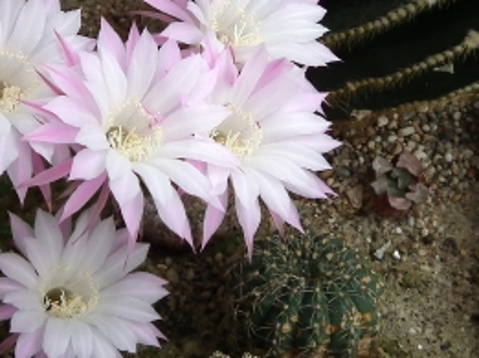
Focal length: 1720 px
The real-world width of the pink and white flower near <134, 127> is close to 100 millimetres.
